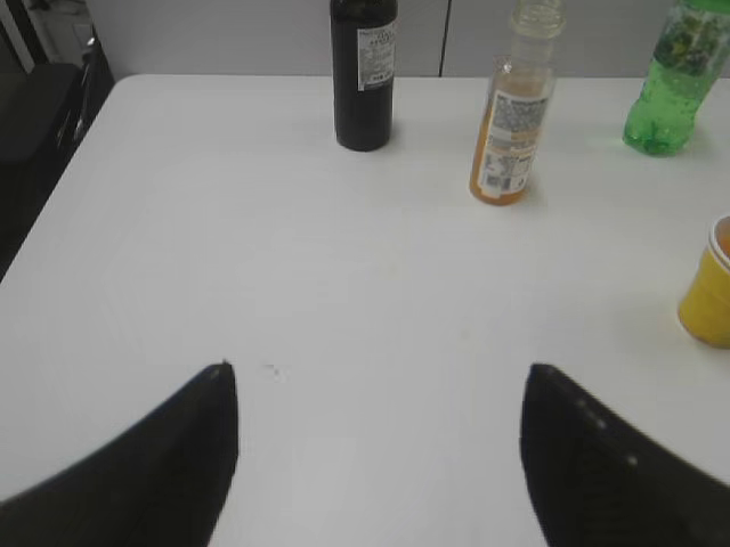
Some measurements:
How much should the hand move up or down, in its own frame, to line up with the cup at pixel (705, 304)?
4.0 inches down
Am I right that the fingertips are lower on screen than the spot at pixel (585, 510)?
no
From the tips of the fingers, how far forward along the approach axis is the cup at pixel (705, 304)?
about 10.4 inches
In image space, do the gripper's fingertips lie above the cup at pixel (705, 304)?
no
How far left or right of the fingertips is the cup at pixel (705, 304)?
9.3 inches to the right
